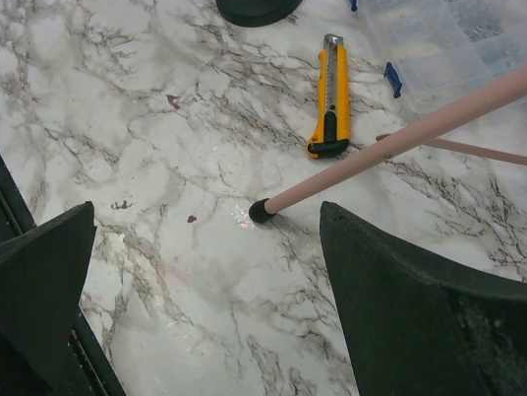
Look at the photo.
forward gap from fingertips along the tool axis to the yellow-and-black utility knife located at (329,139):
6.6 in
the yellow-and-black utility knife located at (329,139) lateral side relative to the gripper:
right
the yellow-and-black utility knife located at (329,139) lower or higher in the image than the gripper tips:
higher
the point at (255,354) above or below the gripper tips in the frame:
below
